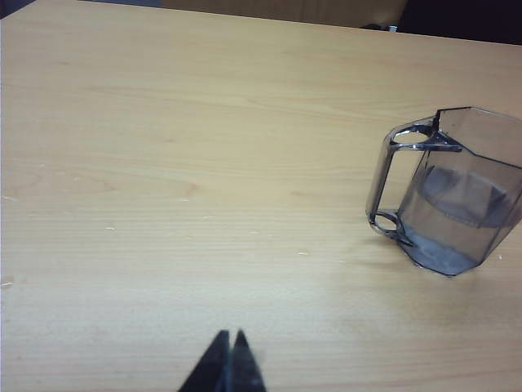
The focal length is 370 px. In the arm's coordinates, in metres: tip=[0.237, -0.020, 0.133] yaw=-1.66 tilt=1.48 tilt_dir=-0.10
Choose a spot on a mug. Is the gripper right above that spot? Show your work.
Mug: pixel (457, 200)
Going straight down, the gripper lands: below the image
Gap right in the image ~ 0.135 m
Gap up in the image ~ 0.144 m
Image right, in the arm's axes = (cos(yaw), sin(yaw)) = (cos(-1.66), sin(-1.66)) = (-0.089, -0.996)
Image up, in the arm's axes = (-sin(yaw), cos(yaw)) = (0.996, -0.089)
Move = gap right * image right + gap up * image up = 0.135 * (-0.089, -0.996) + 0.144 * (0.996, -0.089) = (0.131, -0.147) m
New position = tip + move = (0.237, -0.020) + (0.131, -0.147) = (0.368, -0.167) m
Distance to move = sqrt(0.131**2 + (-0.147)**2) = 0.197 m
Lined up (within 0.02 m)? 0.197 >= 0.02, so no
